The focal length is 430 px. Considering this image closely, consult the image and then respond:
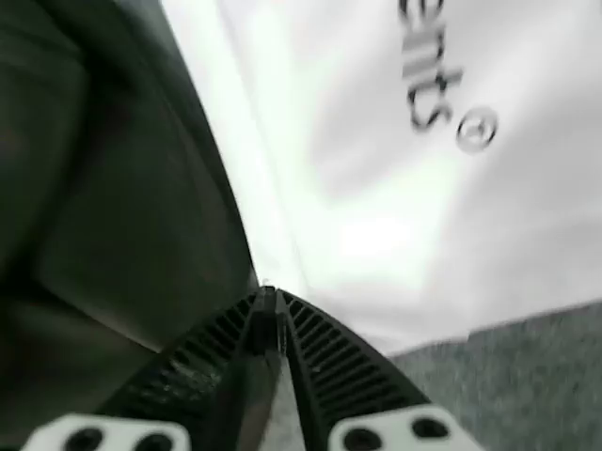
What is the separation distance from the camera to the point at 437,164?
0.517ft

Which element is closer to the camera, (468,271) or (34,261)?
(34,261)

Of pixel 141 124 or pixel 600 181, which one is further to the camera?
pixel 600 181

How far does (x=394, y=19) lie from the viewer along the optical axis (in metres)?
0.14

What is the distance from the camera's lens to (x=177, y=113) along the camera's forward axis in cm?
15.2

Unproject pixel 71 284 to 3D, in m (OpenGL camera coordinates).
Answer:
(-0.065, -0.019, -0.127)

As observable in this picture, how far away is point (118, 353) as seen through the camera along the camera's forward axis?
13.4cm

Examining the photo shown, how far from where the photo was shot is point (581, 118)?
0.15 meters

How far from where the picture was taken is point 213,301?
0.511 ft

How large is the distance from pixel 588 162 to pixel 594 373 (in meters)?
0.10

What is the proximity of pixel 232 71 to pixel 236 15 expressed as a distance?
1.7cm

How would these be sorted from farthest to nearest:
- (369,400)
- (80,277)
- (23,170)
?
(80,277) → (23,170) → (369,400)

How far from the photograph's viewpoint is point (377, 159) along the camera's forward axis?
0.517ft

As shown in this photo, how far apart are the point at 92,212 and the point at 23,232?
0.064ft

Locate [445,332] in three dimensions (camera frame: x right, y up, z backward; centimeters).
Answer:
(6.5, -4.7, -18.1)

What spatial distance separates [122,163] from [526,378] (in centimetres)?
19.0

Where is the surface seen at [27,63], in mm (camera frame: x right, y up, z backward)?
(-64, 38, -104)

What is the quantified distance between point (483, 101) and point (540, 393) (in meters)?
0.14

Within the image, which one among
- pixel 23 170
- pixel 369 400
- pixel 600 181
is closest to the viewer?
pixel 369 400

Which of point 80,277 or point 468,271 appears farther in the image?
point 468,271

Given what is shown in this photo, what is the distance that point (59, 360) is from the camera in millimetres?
128

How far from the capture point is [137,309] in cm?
13.7
